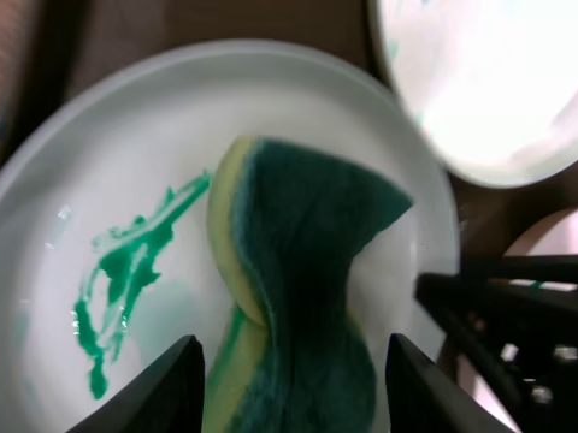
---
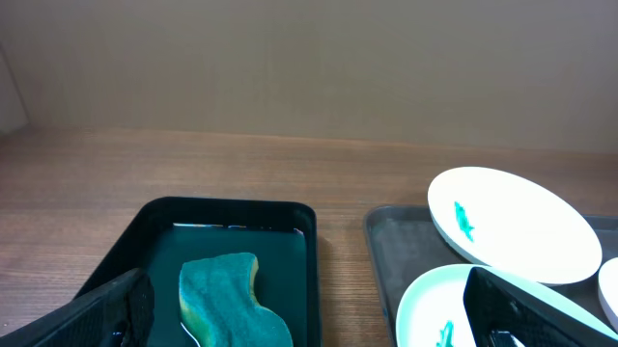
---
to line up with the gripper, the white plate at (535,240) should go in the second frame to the left.
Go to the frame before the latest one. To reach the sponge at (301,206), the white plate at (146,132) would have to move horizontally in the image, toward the right.
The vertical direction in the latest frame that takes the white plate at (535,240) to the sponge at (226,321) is down.
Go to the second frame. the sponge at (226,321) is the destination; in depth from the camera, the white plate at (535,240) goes closer
